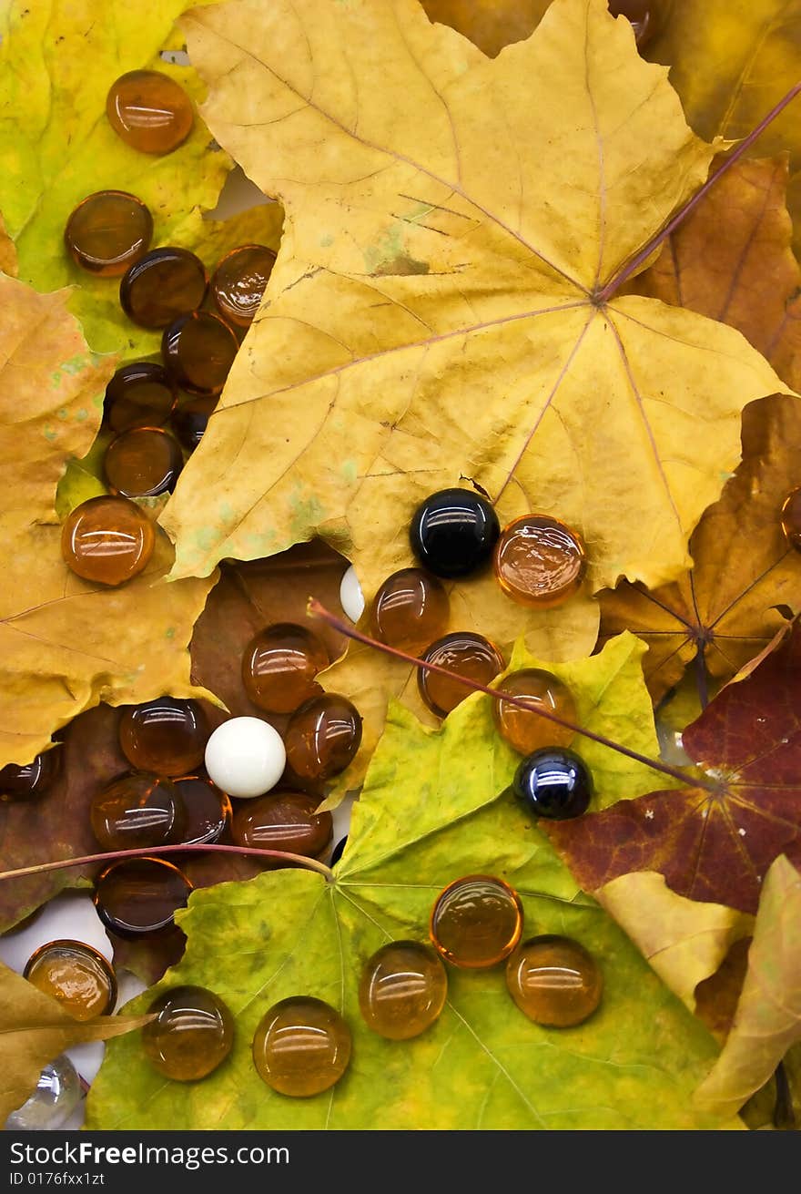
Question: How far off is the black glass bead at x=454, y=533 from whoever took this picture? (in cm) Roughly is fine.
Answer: 37 cm, roughly.

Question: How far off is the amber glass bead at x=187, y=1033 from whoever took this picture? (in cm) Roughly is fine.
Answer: 35 cm, roughly.

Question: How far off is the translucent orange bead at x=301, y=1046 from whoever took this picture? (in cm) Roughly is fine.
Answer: 35 cm, roughly.

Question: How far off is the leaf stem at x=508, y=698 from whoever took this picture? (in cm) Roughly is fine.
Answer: 35 cm, roughly.

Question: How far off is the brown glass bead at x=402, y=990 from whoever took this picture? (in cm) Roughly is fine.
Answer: 35 cm, roughly.

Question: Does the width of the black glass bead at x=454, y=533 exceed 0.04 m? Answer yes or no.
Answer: No

